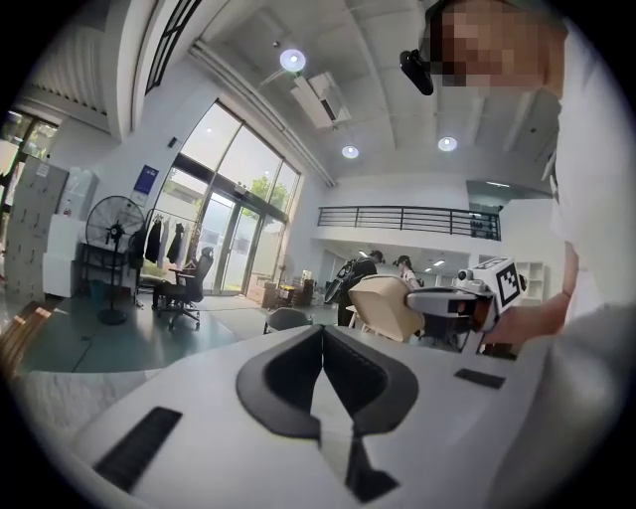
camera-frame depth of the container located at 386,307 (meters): 0.2
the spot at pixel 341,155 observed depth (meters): 5.1
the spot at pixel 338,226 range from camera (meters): 5.0
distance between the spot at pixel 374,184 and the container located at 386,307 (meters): 5.4
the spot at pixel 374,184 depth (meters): 4.7
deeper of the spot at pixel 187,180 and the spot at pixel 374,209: spot at pixel 374,209
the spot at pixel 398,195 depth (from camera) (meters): 4.2
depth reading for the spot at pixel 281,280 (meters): 4.3
